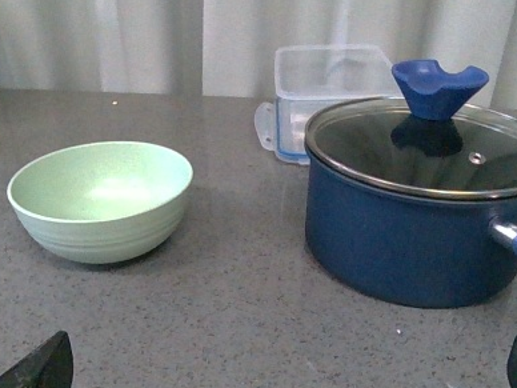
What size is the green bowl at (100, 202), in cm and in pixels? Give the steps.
Actual size ~ 12.0 cm
Edge pixels: (11, 202), (185, 202)
Size in the image = 185 - 11 = 174 px
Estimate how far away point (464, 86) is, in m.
0.321
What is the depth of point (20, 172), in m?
0.393
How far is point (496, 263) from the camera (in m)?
0.327
